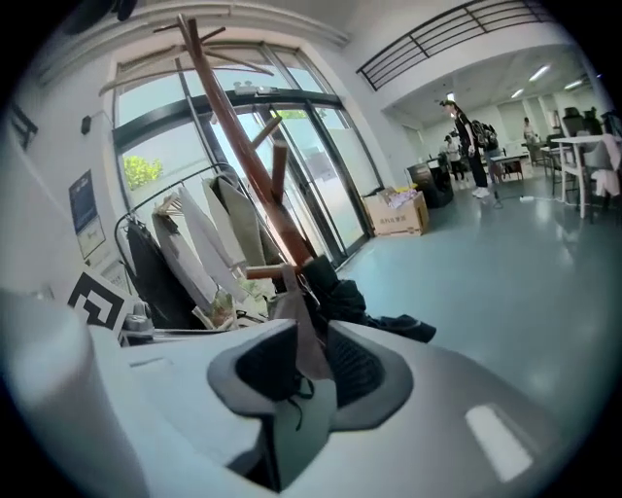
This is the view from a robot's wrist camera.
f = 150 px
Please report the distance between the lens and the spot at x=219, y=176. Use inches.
29.8 inches
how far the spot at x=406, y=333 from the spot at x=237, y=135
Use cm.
39.0 centimetres
